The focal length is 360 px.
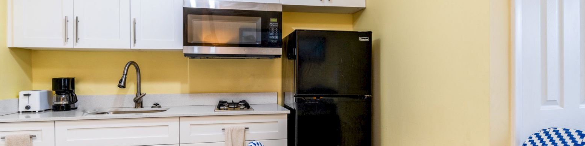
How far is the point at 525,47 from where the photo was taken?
4.96ft

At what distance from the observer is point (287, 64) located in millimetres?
2812

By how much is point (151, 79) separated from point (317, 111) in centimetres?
139

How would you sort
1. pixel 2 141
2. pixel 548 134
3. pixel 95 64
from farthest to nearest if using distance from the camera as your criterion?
pixel 95 64
pixel 2 141
pixel 548 134

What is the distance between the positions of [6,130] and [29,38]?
24.5 inches

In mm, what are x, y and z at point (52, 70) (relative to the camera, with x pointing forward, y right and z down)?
(2811, -1838, -21)

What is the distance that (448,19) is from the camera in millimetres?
1814

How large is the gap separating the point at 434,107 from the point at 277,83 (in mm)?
1498

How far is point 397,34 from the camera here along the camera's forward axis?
235 centimetres

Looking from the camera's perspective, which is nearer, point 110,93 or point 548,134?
point 548,134

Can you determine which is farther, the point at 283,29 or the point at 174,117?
the point at 283,29

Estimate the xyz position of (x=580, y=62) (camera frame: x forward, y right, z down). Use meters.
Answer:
(1.57, 1.26, -0.05)

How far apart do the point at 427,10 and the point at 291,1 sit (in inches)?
43.6

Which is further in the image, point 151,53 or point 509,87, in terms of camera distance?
point 151,53

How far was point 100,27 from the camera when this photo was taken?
252 cm

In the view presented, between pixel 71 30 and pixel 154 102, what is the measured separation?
0.78 m

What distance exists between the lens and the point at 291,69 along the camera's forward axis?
2.65m

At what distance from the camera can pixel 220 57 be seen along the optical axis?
2.75 meters

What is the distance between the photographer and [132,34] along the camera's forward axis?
2.56 meters

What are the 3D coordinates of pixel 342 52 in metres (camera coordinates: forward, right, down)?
(2.51, 0.34, -0.14)

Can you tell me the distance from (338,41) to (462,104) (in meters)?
1.01

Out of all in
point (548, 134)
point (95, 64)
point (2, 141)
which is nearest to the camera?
point (548, 134)

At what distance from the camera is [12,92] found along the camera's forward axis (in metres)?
2.51
